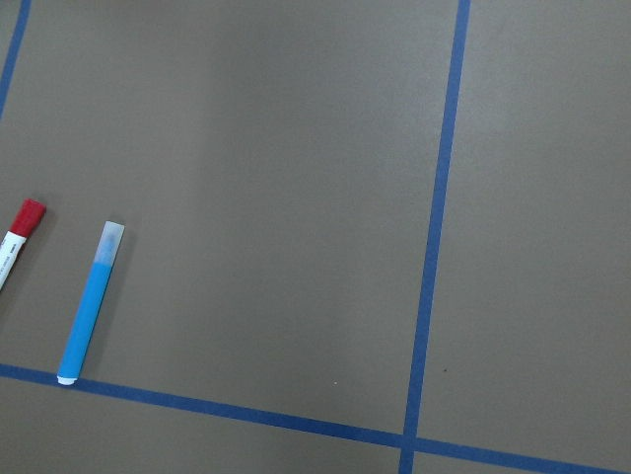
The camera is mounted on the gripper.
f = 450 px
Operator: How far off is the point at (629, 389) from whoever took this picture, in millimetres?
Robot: Approximately 341 mm.
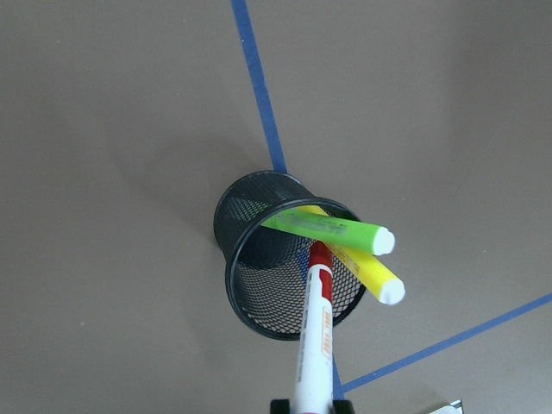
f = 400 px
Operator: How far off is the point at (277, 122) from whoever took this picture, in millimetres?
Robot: Approximately 300 mm.
